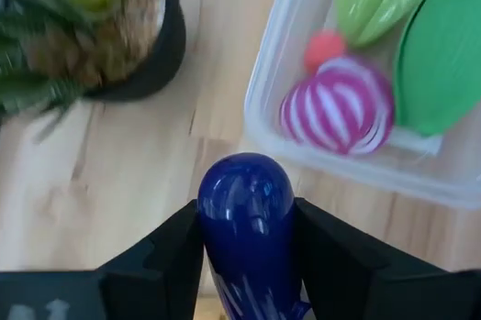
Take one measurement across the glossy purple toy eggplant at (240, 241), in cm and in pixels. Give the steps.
Actual size ≈ 2.6 cm
Edge pixels: (206, 247), (291, 234)
Apparent size = sqrt((291 - 206)^2 + (247 - 234)^2) = 86 px
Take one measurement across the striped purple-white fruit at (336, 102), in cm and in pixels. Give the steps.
Actual size ≈ 5.2 cm
Edge pixels: (290, 90), (393, 118)
Apparent size = sqrt((393 - 290)^2 + (118 - 90)^2) = 107 px
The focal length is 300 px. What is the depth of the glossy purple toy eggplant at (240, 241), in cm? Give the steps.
Distance = focal length * actual size / apparent size = 300 * 2.6 / 86 = 9.1 cm
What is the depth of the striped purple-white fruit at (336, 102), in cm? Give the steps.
Distance = focal length * actual size / apparent size = 300 * 5.2 / 107 = 14.6 cm
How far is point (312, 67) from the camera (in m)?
0.177
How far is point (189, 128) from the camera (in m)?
0.219
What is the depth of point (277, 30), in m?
0.154
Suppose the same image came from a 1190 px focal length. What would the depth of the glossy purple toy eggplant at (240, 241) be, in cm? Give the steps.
Distance = focal length * actual size / apparent size = 1190 * 2.6 / 86 = 36.0 cm
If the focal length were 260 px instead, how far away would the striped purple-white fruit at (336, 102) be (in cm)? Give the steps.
Distance = focal length * actual size / apparent size = 260 * 5.2 / 107 = 12.6 cm
